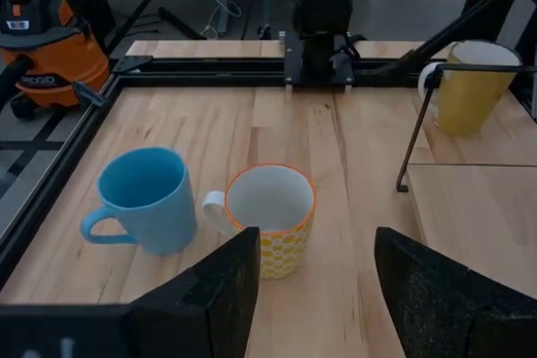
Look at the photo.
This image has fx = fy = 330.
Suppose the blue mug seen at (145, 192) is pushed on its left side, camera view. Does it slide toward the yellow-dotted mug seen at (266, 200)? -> yes
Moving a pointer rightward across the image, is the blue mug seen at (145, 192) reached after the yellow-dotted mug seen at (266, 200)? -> no
